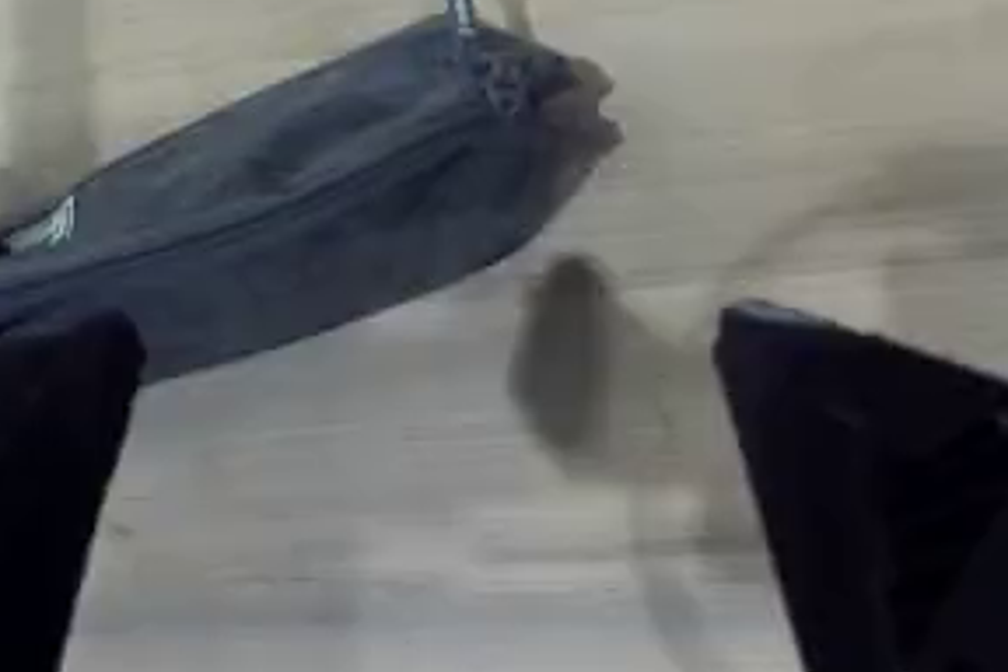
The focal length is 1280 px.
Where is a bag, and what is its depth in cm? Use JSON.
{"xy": [390, 166], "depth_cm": 36.2}
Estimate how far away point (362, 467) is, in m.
0.447
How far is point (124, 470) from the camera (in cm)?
47.0
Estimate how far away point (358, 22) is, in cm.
45.3
